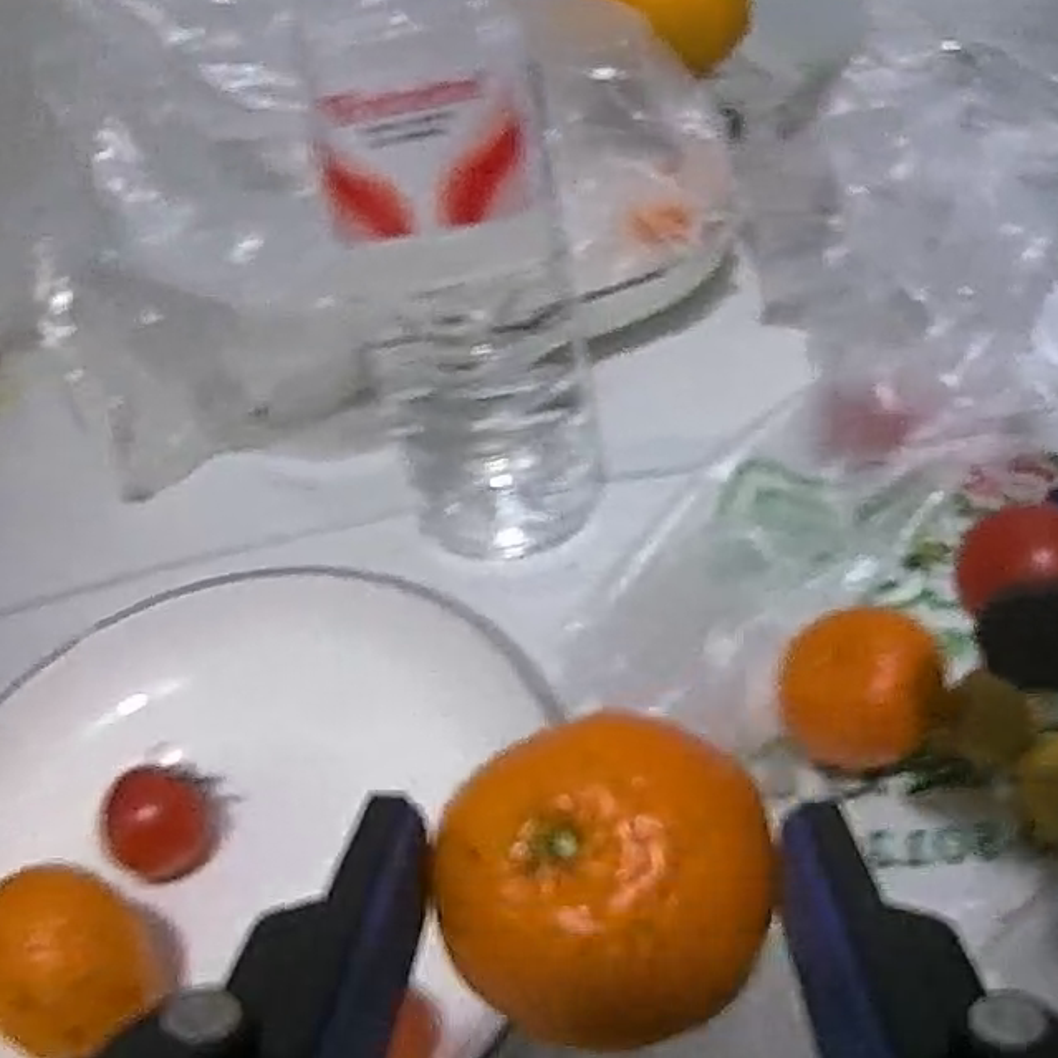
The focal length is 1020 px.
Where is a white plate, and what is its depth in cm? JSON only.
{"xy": [313, 689], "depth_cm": 26.2}
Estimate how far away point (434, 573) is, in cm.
31.8
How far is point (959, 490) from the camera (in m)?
0.301
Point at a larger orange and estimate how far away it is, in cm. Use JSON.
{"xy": [606, 861], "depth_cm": 10.8}
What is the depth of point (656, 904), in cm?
10.7
